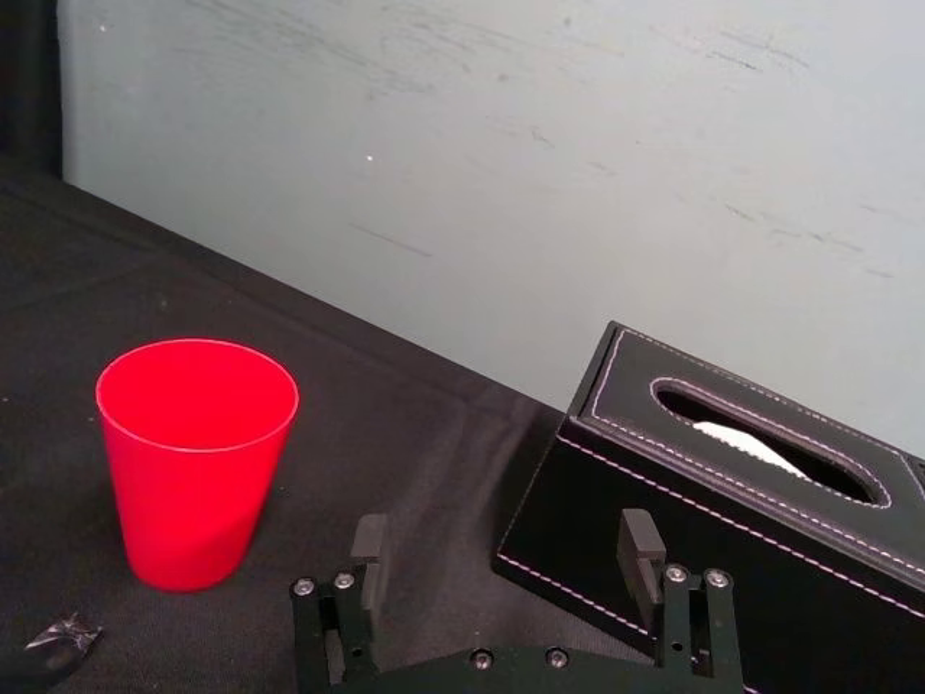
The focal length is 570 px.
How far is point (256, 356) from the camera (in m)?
0.22
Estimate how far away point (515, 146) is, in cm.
63.9
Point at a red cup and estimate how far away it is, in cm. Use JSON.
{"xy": [197, 412], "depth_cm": 23.3}
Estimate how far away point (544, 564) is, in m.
0.26
